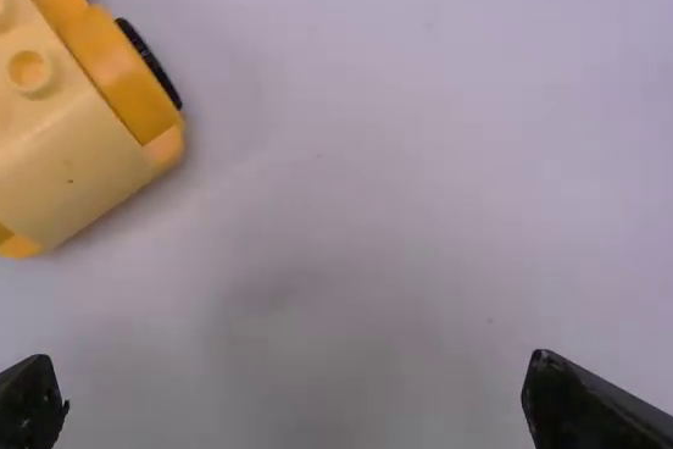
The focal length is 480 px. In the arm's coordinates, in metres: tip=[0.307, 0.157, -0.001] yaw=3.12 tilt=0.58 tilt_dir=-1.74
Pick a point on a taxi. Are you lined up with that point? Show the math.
Taxi: pixel (45, 150)
Going straight down, the gripper lands at: (280, 346)
Offset right in the picture: about -0.050 m
Offset up in the picture: about 0.046 m
Picture right, in the arm's axes = (cos(yaw), sin(yaw)) = (cos(3.12), sin(3.12)) = (-1.000, 0.022)
Picture up, in the arm's axes = (-sin(yaw), cos(yaw)) = (-0.022, -1.000)
Move = offset right * picture right + offset up * picture up = -0.050 * (-1.000, 0.022) + 0.046 * (-0.022, -1.000) = (0.049, -0.047) m
Target = tip + move = (0.307, 0.157) + (0.049, -0.047) = (0.356, 0.110) m
Length of the move = sqrt(0.049^2 + (-0.047)^2) = 0.068 m
Lined up (within 0.02 m)? 0.068 >= 0.02, so no
